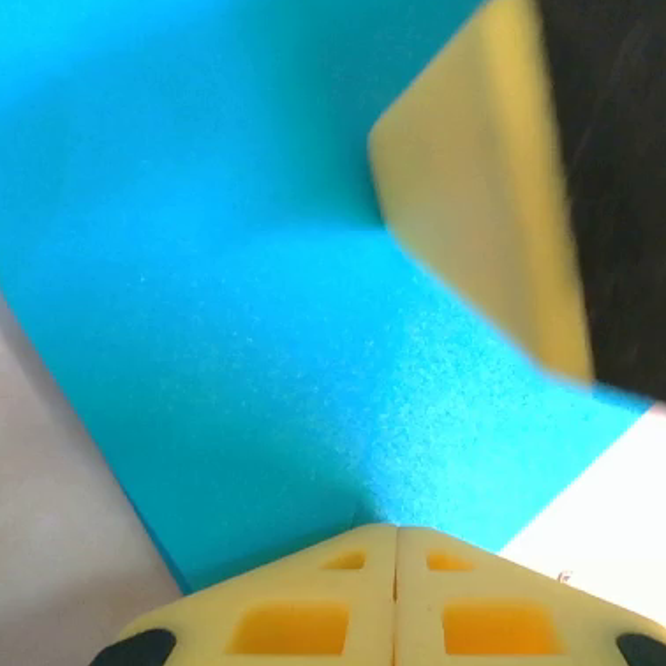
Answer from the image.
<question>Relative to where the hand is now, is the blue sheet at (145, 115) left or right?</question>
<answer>Left, that's it.</answer>
